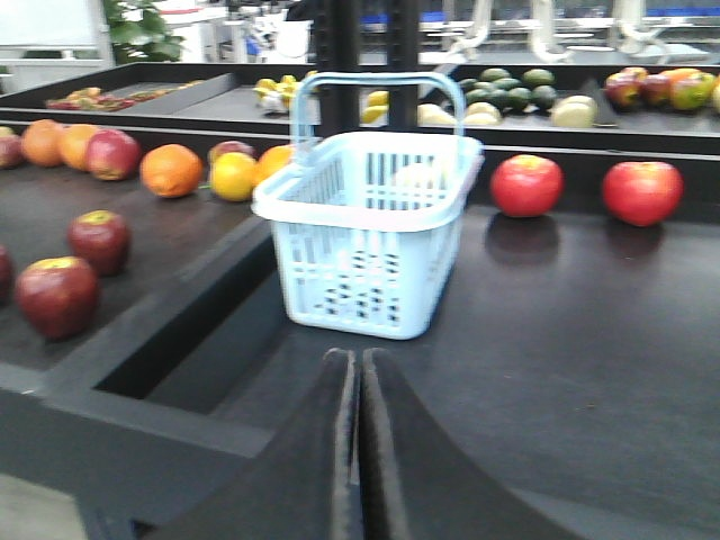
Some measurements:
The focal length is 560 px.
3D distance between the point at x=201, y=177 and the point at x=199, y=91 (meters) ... 0.782
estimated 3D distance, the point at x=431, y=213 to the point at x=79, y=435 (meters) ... 0.326
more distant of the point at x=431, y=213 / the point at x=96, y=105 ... point at x=96, y=105
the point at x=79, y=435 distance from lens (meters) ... 0.413
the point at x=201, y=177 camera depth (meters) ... 1.096
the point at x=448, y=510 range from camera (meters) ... 0.064
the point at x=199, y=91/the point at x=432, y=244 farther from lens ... point at x=199, y=91
